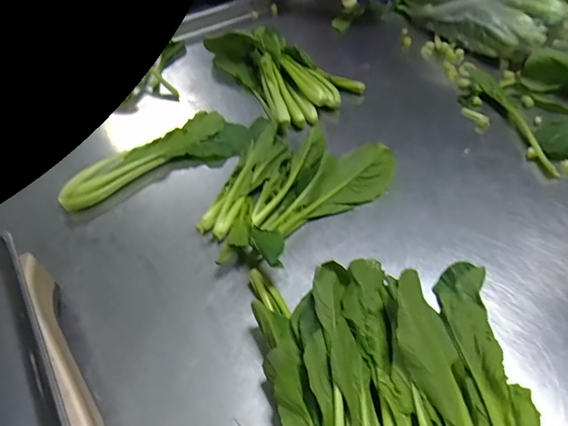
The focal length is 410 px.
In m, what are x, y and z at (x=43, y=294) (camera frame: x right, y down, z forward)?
(-0.252, 0.085, 0.429)

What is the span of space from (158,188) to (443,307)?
425mm

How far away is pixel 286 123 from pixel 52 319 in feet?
1.42

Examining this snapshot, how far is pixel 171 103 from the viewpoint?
776 millimetres

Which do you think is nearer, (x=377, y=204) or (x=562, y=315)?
(x=562, y=315)

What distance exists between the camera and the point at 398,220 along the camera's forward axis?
56.1 centimetres

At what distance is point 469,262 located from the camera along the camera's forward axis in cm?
50.9

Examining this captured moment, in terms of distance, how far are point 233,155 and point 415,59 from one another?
21.66 inches

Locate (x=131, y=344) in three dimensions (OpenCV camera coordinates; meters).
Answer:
(-0.171, 0.147, 0.459)

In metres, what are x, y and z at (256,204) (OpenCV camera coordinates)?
(-0.037, -0.011, 0.556)

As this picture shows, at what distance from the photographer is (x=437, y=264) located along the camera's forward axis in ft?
1.68

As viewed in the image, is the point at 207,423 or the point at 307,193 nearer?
the point at 207,423

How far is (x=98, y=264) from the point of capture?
52.2 cm

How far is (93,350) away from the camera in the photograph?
45.2cm

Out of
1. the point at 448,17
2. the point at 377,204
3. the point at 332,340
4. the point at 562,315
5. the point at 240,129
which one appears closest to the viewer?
the point at 332,340

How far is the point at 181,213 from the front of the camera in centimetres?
58.0

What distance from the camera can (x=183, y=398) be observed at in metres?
0.42

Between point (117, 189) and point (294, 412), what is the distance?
41.9 centimetres

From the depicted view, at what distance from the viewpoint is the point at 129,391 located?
16.76 inches

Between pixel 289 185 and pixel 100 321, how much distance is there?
0.966 ft

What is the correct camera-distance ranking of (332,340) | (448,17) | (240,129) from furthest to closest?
(448,17)
(240,129)
(332,340)

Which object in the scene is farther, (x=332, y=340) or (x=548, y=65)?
(x=548, y=65)

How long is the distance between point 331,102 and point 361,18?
1.311 feet
